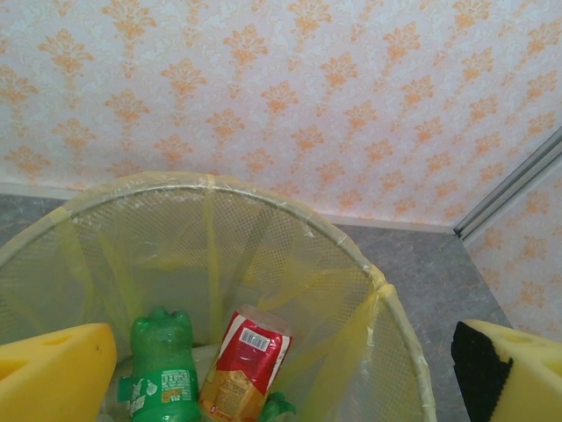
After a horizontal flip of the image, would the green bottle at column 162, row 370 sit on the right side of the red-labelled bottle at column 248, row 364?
yes
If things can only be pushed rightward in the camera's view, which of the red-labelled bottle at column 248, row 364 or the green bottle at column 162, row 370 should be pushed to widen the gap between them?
the red-labelled bottle
